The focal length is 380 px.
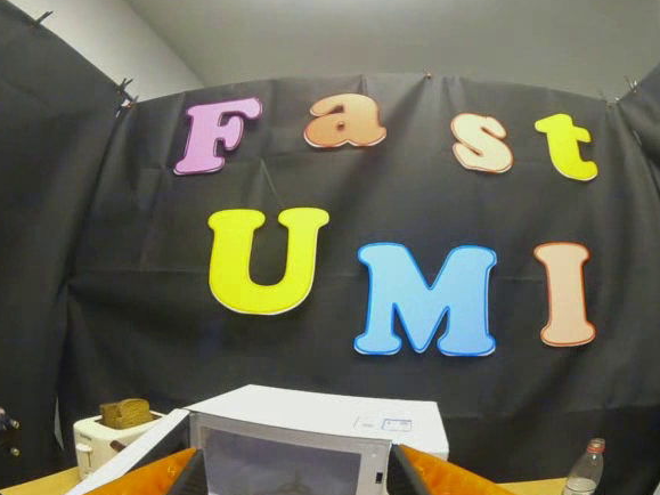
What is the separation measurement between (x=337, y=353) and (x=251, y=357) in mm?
225

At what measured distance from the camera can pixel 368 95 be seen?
108.0cm

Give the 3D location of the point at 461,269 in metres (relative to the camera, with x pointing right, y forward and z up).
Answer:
(0.324, 0.859, -0.054)

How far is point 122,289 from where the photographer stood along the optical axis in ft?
3.065

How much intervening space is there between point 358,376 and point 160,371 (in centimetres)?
55.0

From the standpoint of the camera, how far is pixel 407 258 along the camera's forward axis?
890 mm

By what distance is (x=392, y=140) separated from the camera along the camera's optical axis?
1.005 m

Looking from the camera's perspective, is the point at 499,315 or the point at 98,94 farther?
the point at 98,94

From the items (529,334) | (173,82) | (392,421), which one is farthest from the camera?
(173,82)

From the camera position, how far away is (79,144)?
108.9 cm

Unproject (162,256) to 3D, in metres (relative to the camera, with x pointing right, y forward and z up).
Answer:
(-0.486, 0.983, -0.017)

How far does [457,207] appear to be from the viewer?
2.990 ft

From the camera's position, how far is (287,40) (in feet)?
6.947

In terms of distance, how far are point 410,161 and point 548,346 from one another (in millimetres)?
654

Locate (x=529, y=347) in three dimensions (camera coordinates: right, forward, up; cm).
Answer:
(49.7, 76.9, -25.4)

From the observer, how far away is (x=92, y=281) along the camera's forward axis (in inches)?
37.33

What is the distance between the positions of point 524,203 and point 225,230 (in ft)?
2.706

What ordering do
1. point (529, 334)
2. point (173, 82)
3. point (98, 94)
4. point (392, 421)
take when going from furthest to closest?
point (173, 82) > point (98, 94) > point (529, 334) > point (392, 421)

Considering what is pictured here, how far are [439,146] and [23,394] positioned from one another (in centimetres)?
149.4

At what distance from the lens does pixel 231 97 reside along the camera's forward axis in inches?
46.02

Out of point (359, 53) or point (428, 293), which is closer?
point (428, 293)

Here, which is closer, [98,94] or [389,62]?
[98,94]

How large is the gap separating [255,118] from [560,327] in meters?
1.122
